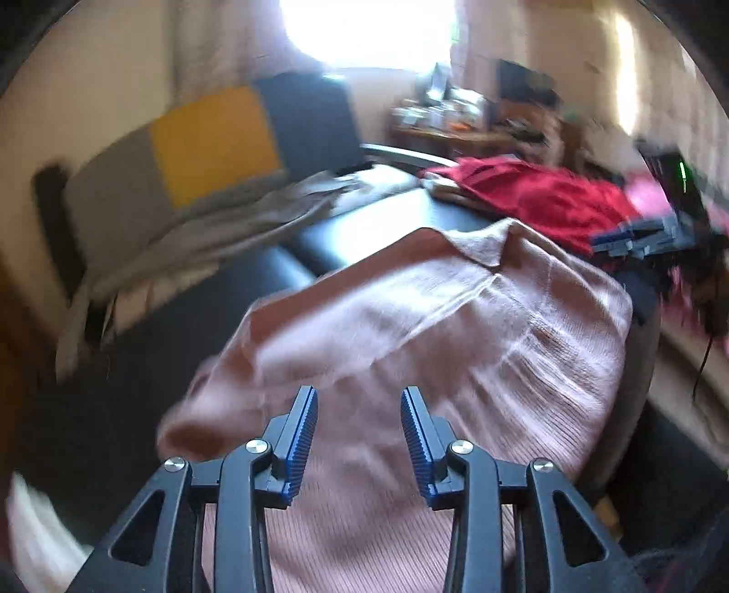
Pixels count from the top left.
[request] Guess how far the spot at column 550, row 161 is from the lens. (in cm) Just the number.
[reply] 149.8
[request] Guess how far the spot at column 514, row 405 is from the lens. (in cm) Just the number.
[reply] 16.9
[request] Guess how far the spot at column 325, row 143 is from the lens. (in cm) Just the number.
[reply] 84.4
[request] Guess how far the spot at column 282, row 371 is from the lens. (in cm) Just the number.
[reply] 20.3
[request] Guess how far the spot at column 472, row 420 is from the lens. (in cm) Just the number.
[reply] 16.9
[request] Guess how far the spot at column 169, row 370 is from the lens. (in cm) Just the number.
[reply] 26.6
